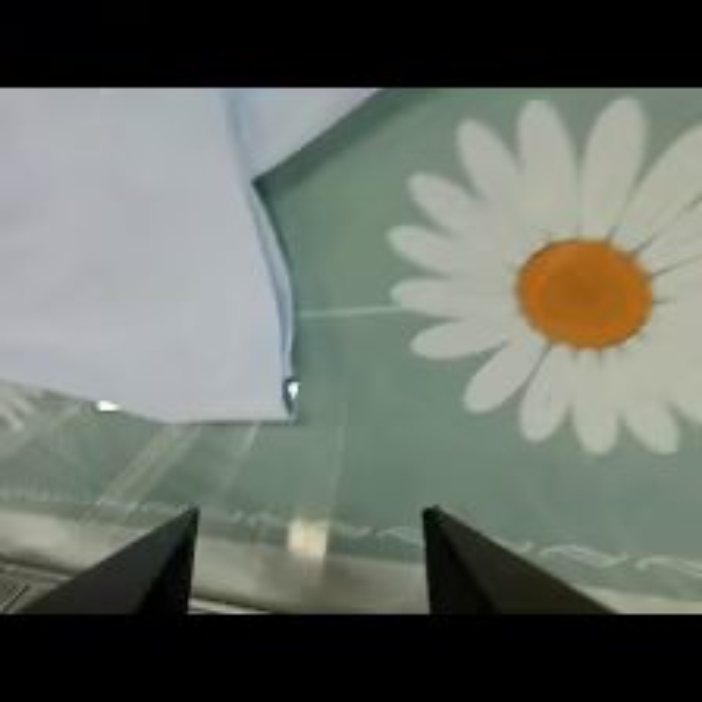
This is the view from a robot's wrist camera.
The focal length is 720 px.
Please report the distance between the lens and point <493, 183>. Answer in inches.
8.1

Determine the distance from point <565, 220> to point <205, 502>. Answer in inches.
9.1

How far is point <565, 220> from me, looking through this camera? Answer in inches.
8.0

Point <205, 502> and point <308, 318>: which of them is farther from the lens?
point <205, 502>

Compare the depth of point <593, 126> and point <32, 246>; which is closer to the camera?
point <593, 126>

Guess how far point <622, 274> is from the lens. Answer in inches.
8.1

